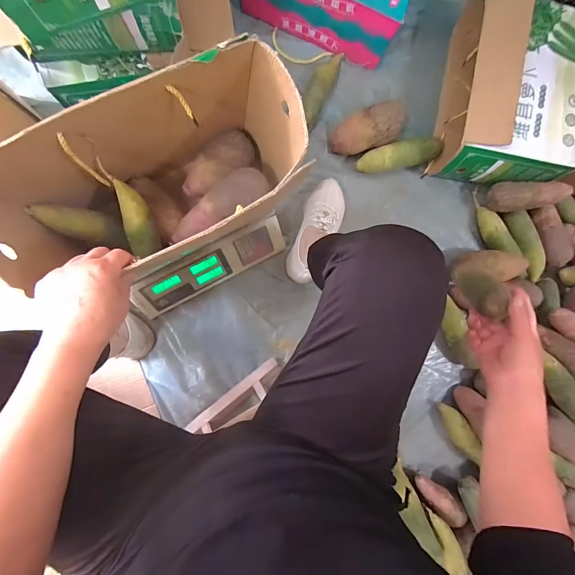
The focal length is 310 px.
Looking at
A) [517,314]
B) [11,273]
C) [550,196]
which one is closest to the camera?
[11,273]

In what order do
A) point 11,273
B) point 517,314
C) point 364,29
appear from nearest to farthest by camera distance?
point 11,273, point 517,314, point 364,29

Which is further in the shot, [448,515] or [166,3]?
[448,515]

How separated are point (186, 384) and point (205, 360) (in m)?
0.064

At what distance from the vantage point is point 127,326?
1.974 ft

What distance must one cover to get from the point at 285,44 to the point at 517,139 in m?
0.550

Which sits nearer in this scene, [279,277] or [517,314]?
[517,314]

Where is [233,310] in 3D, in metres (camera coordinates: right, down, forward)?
(-0.125, 0.054, 0.714)

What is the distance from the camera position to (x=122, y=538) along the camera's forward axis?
328mm

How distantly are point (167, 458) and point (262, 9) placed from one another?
0.887 metres

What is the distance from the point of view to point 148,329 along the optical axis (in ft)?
2.234

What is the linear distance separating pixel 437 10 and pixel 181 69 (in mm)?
777

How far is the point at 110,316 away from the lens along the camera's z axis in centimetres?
31.4

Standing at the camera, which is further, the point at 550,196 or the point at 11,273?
the point at 550,196

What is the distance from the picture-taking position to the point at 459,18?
759 millimetres

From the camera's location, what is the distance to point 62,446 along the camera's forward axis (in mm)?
270

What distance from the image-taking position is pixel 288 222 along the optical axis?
71.8 centimetres

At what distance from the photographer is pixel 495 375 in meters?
0.407

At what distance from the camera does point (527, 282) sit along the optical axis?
76.4cm

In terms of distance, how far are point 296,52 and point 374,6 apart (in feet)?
0.606

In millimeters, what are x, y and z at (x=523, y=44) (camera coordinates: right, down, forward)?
(495, -510, 656)

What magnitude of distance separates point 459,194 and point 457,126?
0.159m

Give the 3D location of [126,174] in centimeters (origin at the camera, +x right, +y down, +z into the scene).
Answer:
(-25.7, -18.0, 49.1)
